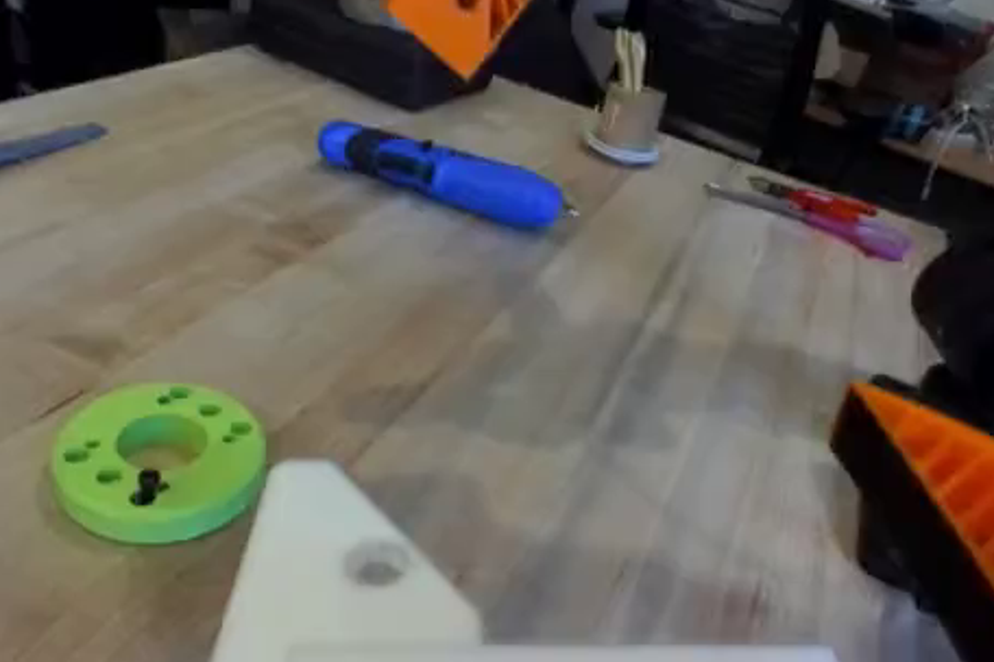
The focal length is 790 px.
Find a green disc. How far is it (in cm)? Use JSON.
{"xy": [175, 430], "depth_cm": 36.8}
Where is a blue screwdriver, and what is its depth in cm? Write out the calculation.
Location: (487, 186)
Edges: (320, 132), (562, 212)
Size in pixels = √((562 − 320)² + (212 − 132)²) = 255 px
Real size ≈ 20.9 cm
Distance from the camera = focal length × real size / size in pixels = 790 × 20.9 / 255 = 64.7 cm
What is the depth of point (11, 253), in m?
0.48
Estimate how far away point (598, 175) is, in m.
0.78
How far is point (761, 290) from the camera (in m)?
0.65
